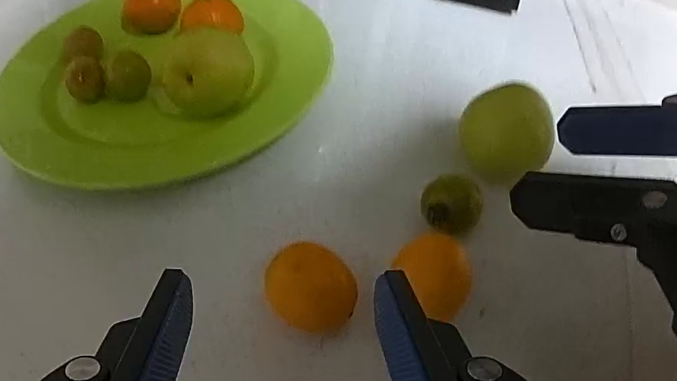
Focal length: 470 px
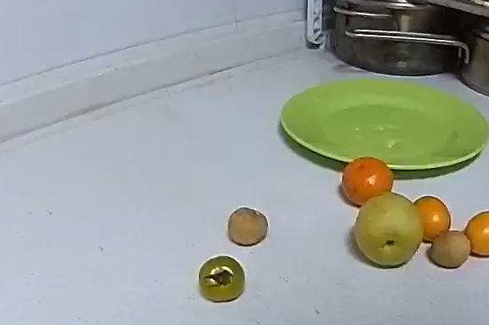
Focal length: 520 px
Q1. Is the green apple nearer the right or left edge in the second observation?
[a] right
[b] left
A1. [a]

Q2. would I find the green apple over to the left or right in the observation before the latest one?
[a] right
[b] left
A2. [b]

